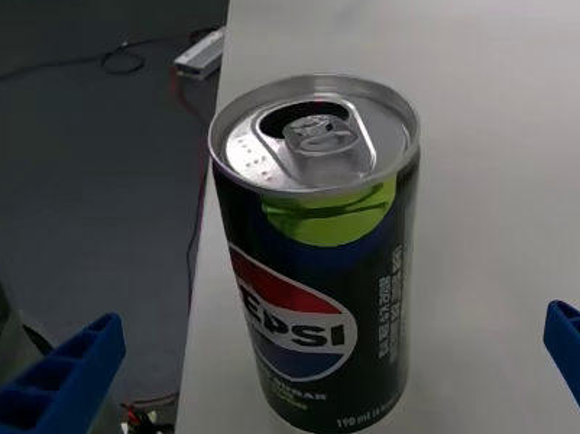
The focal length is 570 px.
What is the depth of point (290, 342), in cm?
15.2
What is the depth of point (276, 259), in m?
0.133
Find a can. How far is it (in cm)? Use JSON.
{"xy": [313, 259], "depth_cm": 13.1}
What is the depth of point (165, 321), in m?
1.164
